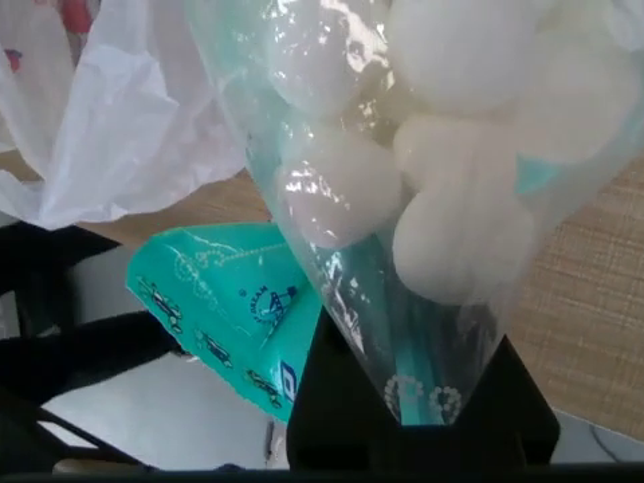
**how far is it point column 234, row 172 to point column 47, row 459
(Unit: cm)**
Roughly 35.0 cm.

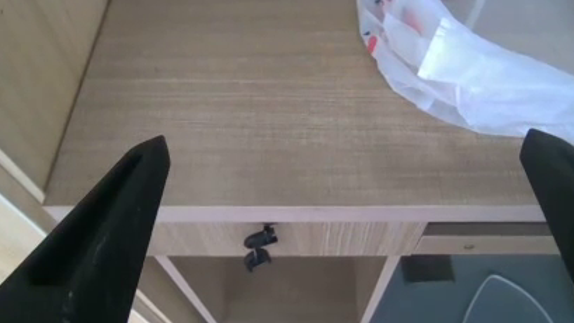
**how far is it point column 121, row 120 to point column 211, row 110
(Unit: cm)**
Roughly 7.7 cm.

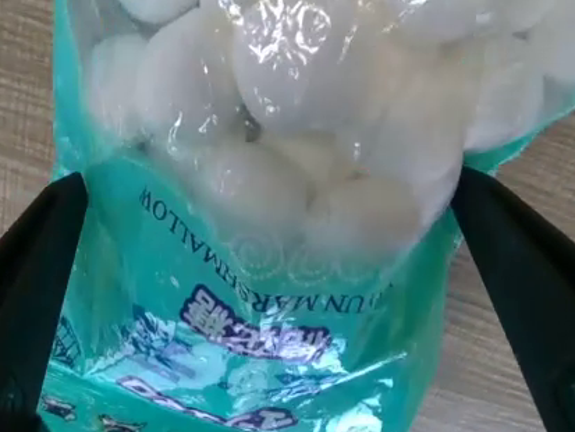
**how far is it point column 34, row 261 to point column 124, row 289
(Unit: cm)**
Roughly 2.9 cm.

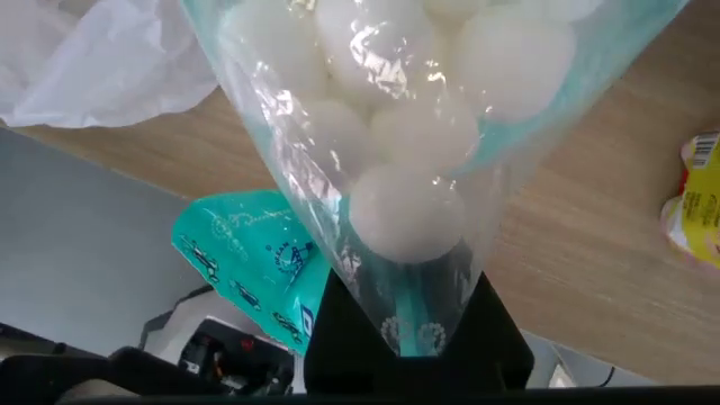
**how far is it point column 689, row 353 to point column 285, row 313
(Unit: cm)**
Roughly 46.2 cm.

